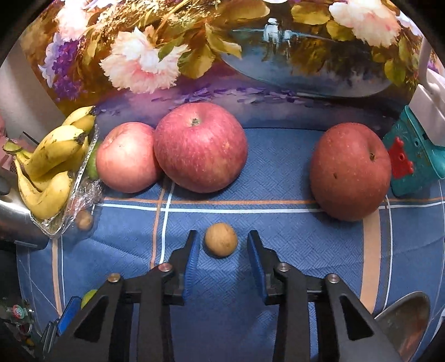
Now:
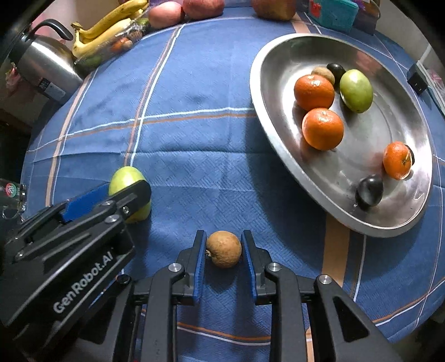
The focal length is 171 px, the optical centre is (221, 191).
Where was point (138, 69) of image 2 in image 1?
hidden
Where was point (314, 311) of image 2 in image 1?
on the gripper
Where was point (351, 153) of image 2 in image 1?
out of view
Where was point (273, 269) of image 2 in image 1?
on the gripper
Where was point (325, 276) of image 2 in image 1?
on the gripper
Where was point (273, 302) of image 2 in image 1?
on the gripper
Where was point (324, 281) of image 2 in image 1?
on the gripper
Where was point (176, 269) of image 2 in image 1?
on the gripper
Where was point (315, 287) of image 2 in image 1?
on the gripper
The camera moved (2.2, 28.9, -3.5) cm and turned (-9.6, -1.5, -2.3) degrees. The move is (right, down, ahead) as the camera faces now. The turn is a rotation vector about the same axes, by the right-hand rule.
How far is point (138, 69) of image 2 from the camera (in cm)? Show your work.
Match in image 1: hidden, so can't triangulate
Estimated depth ≈ 18.8 cm
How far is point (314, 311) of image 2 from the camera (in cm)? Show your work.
Match in image 1: it moves with the camera, so can't triangulate
Estimated depth ≈ 5.6 cm
